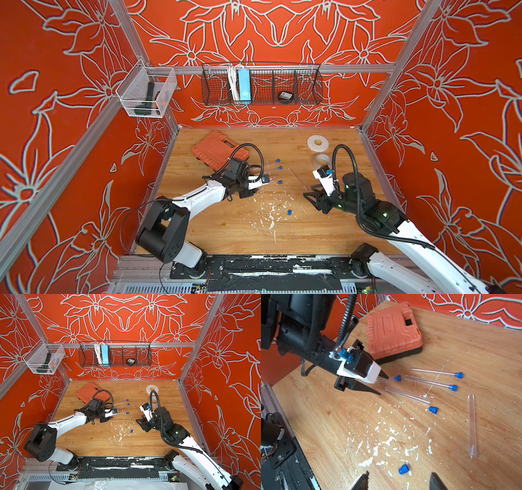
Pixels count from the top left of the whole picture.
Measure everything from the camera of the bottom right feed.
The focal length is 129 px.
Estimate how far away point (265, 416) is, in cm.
44.2
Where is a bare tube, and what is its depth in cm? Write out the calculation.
Position in the image: (472, 424)
Opposite edges: (471, 394), (473, 456)
Apparent size = √((473 − 471)² + (456 − 394)²) = 62 px
Actual size ≈ 14.9 cm
Distance from the camera = focal length × actual size / apparent size = 129 × 14.9 / 62 = 31.0 cm
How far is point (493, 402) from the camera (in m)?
0.329
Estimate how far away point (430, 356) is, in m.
0.456
